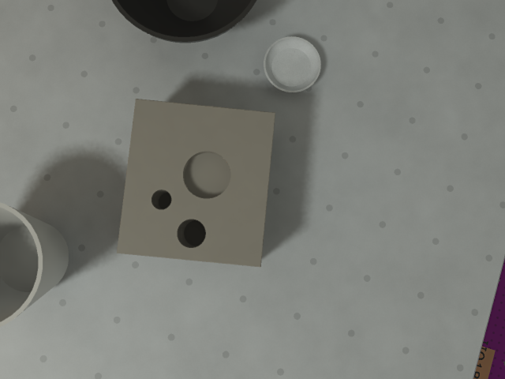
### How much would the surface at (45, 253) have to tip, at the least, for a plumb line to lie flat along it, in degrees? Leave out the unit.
8

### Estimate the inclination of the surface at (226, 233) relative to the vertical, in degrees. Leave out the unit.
90

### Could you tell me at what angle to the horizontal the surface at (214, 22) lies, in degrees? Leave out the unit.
48

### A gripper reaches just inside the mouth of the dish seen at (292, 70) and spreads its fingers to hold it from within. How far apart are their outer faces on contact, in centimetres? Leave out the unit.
5

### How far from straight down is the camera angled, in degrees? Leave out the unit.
5

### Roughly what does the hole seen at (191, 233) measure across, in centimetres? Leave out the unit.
2

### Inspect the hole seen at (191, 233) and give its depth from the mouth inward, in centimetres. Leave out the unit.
4

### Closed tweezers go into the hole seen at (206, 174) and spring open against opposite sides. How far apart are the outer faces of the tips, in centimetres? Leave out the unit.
4

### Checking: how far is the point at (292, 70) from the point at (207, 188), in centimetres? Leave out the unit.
14

